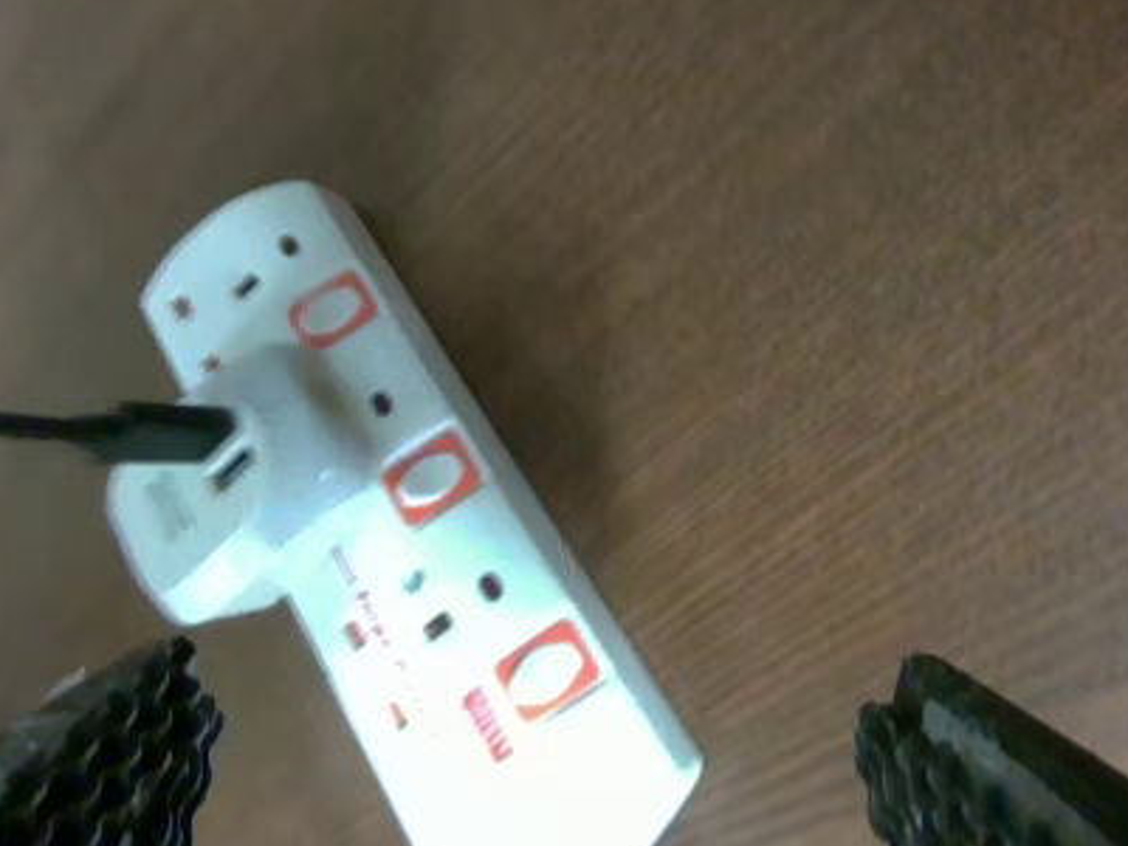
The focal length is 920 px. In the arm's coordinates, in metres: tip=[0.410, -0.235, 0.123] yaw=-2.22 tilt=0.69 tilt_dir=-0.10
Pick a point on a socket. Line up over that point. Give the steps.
Socket: at (418, 593)
Where the gripper would land: (776, 580)
Offset right in the picture ≈ -0.083 m
Offset up in the picture ≈ -0.004 m
Picture right, in the arm's axes = (cos(yaw), sin(yaw)) = (cos(-2.22), sin(-2.22)) = (-0.605, -0.797)
Picture up, in the arm's axes = (-sin(yaw), cos(yaw)) = (0.797, -0.605)
Move = offset right × picture right + offset up × picture up = -0.083 × (-0.605, -0.797) + (-0.004) × (0.797, -0.605) = (0.047, 0.069) m
New position = tip + move = (0.410, -0.235) + (0.047, 0.069) = (0.457, -0.166) m
Length of the move = √(0.047² + 0.069²) = 0.083 m
Lined up to begin with (within 0.02 m)? 0.083 ≥ 0.02, so no
